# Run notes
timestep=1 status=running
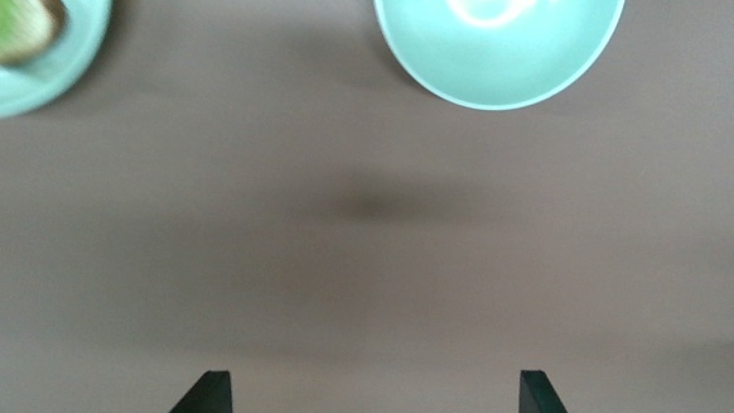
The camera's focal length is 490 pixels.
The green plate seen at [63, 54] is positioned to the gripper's left.
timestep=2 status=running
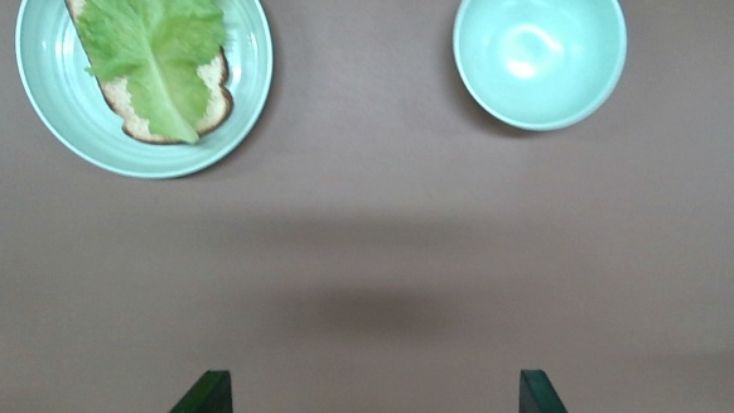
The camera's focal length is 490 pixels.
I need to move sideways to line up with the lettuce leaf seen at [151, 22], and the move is 18.8 centimeters to the left.
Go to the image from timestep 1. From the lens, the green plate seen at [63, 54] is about 29.5 centimeters away.
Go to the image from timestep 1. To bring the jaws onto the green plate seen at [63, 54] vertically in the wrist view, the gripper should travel 13.7 centimeters up.
